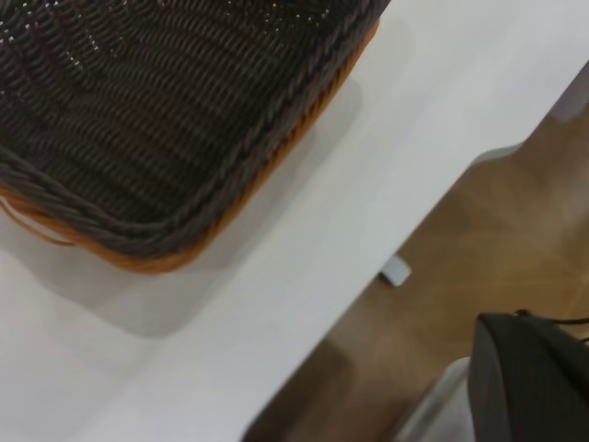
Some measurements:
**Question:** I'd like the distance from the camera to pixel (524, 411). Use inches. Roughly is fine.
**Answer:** Approx. 4 inches.

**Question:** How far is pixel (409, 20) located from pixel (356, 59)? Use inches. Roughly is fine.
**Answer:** Approx. 8 inches.

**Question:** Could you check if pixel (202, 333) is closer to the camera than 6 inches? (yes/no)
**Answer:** No.

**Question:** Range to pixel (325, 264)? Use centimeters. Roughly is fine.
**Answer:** Approx. 45 centimeters.

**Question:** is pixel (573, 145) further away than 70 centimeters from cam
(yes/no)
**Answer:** Yes.

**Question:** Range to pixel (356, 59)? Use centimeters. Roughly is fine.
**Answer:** Approx. 43 centimeters.

